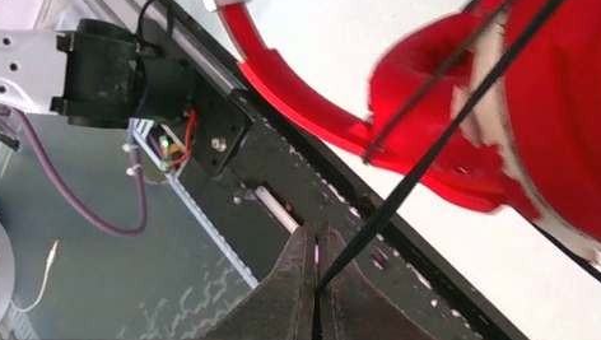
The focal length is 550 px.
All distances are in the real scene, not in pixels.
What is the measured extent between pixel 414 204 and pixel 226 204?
198 mm

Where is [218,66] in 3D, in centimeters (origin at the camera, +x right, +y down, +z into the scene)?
(-8.0, -10.1, 54.4)

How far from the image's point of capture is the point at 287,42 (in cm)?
49.1

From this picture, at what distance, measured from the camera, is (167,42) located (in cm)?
58.3

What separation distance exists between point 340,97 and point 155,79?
17.8 centimetres

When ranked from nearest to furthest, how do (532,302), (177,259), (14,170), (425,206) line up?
(532,302) < (425,206) < (177,259) < (14,170)

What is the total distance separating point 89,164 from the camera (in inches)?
26.71

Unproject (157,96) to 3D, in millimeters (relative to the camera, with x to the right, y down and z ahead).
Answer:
(-133, -69, 517)

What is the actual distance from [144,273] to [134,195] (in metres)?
0.087

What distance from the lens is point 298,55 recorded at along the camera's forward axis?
483mm

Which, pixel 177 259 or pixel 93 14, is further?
pixel 93 14

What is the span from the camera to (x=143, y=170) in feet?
2.006

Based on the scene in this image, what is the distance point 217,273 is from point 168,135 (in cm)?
15.6

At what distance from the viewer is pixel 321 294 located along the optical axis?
0.316 feet

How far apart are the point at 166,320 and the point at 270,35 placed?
314mm

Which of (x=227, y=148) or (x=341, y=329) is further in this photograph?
(x=227, y=148)

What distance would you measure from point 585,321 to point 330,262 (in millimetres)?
293

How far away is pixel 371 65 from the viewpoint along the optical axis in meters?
0.438

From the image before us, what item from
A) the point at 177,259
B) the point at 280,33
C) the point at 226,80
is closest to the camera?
the point at 280,33

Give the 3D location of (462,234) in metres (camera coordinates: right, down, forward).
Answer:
(0.116, 0.046, 0.385)

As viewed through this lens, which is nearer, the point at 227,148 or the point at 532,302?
the point at 532,302

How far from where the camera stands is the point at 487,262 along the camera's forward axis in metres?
0.375

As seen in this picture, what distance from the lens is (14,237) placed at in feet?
2.605
